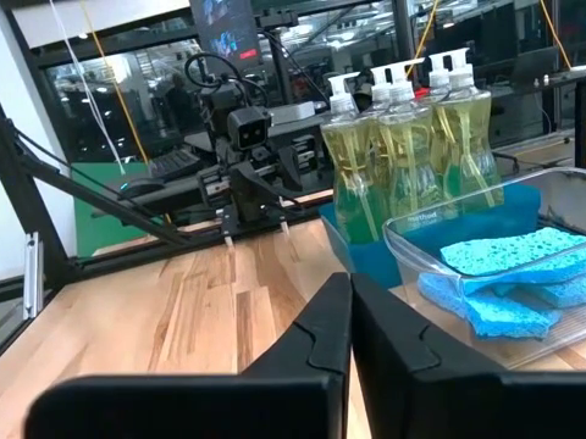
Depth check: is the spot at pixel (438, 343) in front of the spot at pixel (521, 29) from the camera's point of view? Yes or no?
yes
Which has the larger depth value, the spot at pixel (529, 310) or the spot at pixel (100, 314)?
the spot at pixel (100, 314)
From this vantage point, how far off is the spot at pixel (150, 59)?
about 3390 mm
